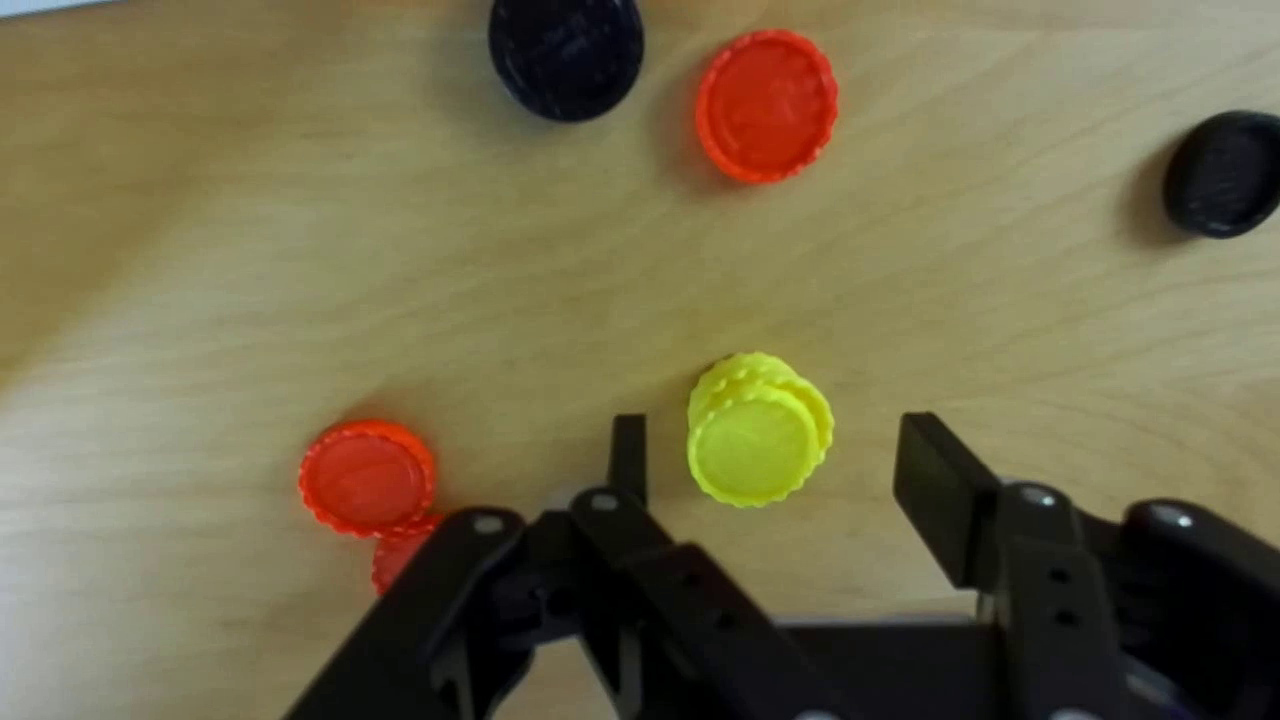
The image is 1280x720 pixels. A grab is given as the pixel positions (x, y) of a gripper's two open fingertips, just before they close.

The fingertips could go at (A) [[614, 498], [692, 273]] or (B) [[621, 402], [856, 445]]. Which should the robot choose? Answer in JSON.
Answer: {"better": "B", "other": "slips"}

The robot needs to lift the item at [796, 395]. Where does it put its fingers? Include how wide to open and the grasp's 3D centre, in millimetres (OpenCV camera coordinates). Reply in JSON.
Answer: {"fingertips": [[649, 473], [846, 359]], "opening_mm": 59, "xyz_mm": [27, 14, 192]}

